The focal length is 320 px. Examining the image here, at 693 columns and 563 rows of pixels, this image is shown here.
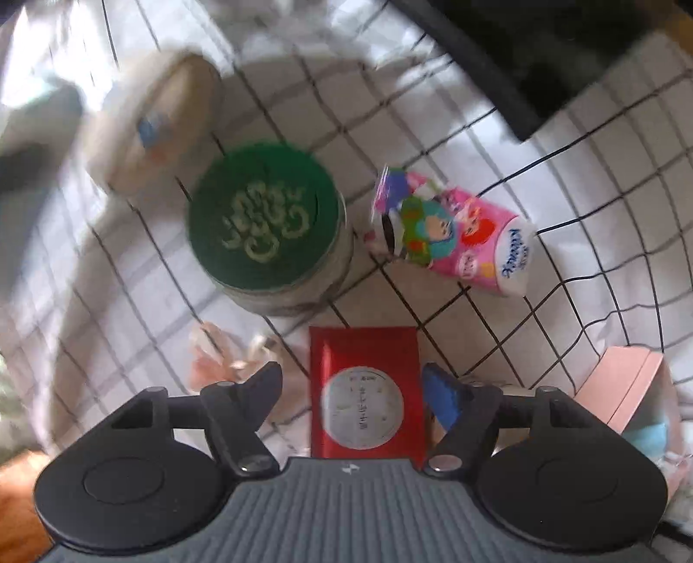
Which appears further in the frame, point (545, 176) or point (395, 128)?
point (395, 128)

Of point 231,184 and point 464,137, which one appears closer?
point 231,184

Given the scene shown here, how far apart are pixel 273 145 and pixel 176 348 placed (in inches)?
5.72

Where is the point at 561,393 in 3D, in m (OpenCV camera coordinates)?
(0.063, 0.031, 0.078)

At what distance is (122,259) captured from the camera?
0.191m

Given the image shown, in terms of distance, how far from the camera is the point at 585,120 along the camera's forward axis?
0.154m

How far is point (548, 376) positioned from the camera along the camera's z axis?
20.5cm

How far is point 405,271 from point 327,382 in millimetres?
84

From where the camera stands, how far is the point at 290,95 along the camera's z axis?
0.192 meters

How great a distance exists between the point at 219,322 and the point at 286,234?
104 millimetres

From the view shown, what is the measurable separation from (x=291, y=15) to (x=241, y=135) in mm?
128

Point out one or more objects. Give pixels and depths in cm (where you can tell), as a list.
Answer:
- clear wrapper (221, 355)
- green-lidded jar (264, 217): 12.1 cm
- beige pouch (160, 121): 13.2 cm
- round white label (362, 409): 17.6 cm
- pink box (628, 390)
- pink tissue pack (455, 234): 18.4 cm

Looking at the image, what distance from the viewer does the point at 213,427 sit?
0.067m

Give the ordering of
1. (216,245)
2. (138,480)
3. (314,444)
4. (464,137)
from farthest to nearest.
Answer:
(464,137) > (314,444) > (216,245) > (138,480)

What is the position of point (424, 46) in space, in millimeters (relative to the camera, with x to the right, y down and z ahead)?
(55, -178, 185)

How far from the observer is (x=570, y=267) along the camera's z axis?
7.59 inches

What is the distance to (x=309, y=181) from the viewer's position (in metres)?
0.123

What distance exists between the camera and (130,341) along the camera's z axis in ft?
0.612
